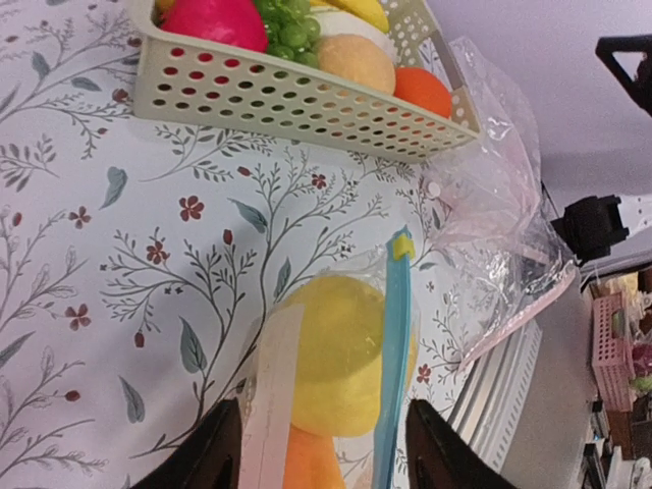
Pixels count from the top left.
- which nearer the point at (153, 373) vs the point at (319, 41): the point at (153, 373)
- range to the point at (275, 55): 0.215 metres
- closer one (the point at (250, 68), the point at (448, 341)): the point at (250, 68)
